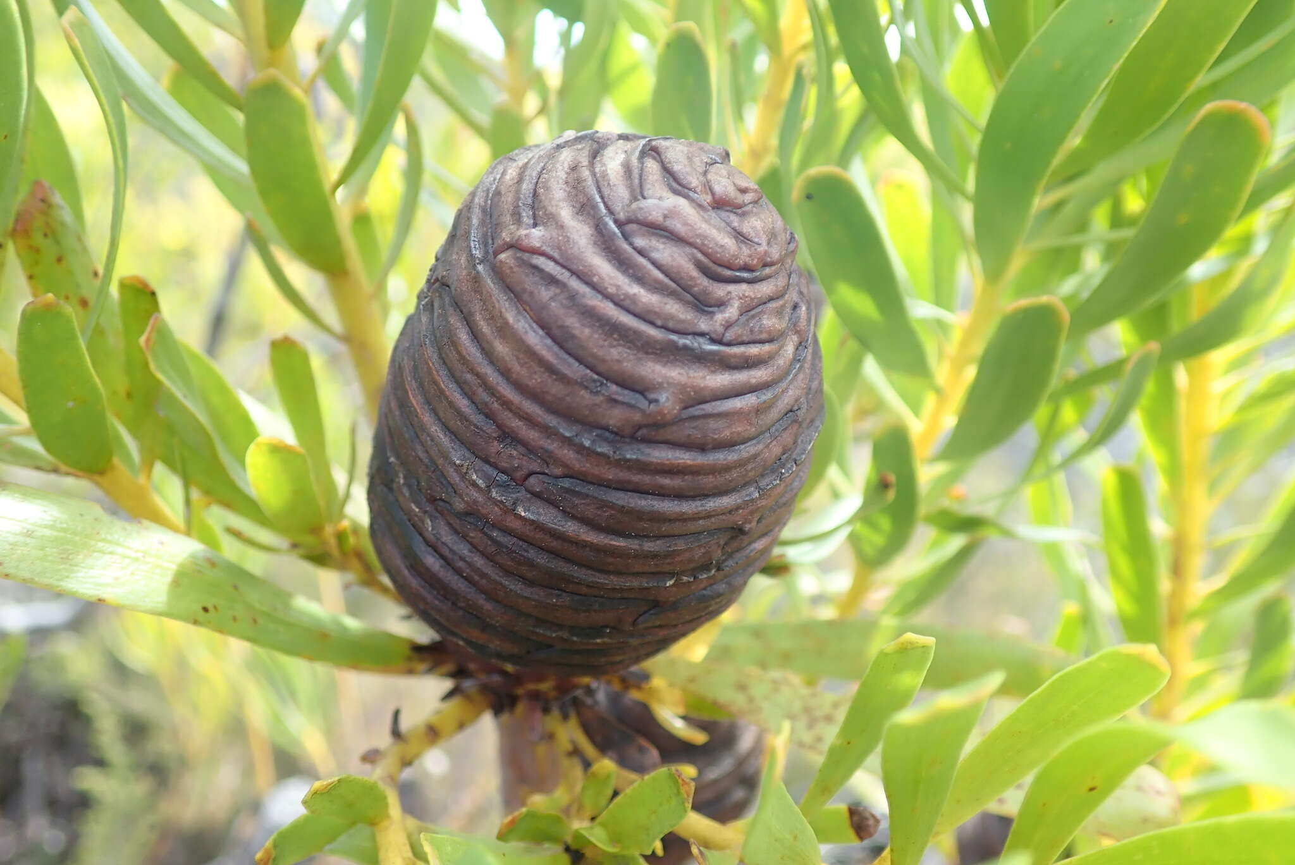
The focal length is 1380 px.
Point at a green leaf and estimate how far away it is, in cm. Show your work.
Position in the image: (864, 641)
Opposite edges: (716, 641), (1071, 662)
Apparent size = √((1071 - 716)² + (662 - 641)²) = 356 px
Physical size ≈ 3.8 cm
Depth = focal length · physical size / apparent size = 1380 · 3.8 / 356 = 14.7 cm
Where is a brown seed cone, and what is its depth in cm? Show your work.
Position in the image: (595, 404)
Opposite edges: (509, 664), (684, 144)
Apparent size = √((684 - 509)² + (664 - 144)²) = 549 px
Physical size ≈ 4.3 cm
Depth = focal length · physical size / apparent size = 1380 · 4.3 / 549 = 10.8 cm
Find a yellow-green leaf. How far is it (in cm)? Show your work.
Position in the image: (1182, 211)
Opposite edges: (1079, 336), (1258, 110)
Apparent size = √((1258 - 1079)² + (336 - 110)²) = 288 px
Physical size ≈ 2.6 cm
Depth = focal length · physical size / apparent size = 1380 · 2.6 / 288 = 12.5 cm
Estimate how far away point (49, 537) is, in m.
0.11
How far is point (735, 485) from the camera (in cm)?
11.1
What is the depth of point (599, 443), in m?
0.11
